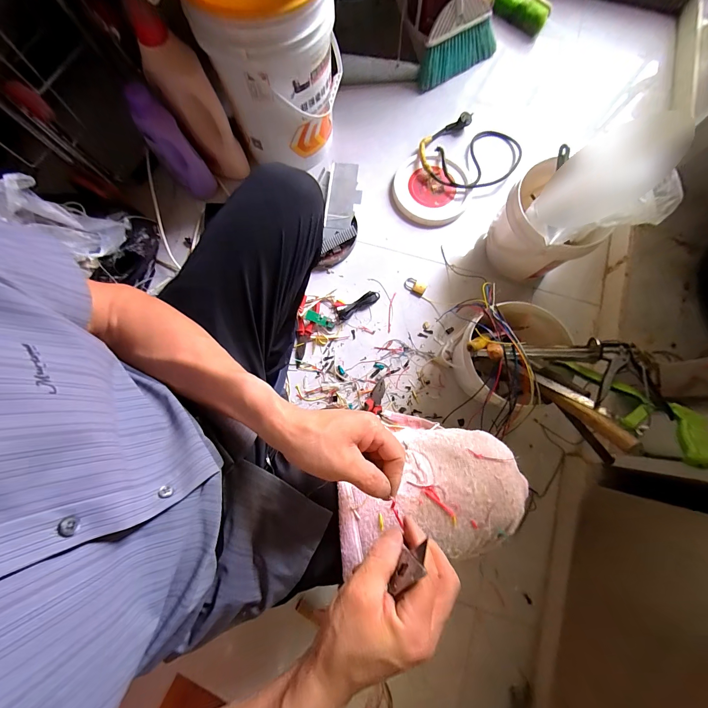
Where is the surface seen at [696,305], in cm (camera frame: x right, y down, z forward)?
(82.8, -11.8, 76.0)

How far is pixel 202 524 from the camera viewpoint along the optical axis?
298 millimetres

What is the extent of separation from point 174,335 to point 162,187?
822mm

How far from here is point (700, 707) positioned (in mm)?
379

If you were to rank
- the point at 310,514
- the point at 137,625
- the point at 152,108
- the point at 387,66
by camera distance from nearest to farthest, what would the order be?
the point at 137,625 → the point at 310,514 → the point at 152,108 → the point at 387,66

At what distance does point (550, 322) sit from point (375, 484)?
640mm

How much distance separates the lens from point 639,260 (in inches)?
31.84

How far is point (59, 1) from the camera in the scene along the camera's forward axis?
0.610m

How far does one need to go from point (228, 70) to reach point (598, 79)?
5.057 ft

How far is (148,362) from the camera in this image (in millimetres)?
318

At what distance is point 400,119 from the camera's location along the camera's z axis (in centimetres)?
101.4

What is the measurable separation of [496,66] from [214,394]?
68.26 inches

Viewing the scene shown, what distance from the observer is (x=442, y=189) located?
0.915m

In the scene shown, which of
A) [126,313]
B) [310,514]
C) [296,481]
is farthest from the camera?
[296,481]

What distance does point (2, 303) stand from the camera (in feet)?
0.631

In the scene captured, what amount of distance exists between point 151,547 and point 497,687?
2.677 ft

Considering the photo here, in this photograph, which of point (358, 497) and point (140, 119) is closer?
point (358, 497)

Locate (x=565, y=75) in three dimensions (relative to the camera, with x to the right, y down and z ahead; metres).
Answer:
(0.890, -1.168, 1.320)

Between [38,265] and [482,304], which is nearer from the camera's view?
[38,265]

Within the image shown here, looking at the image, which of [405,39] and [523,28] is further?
[523,28]

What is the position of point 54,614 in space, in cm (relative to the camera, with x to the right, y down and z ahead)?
(-16.5, 14.3, 17.3)

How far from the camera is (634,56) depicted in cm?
122.7

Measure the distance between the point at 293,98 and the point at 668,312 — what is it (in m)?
1.016
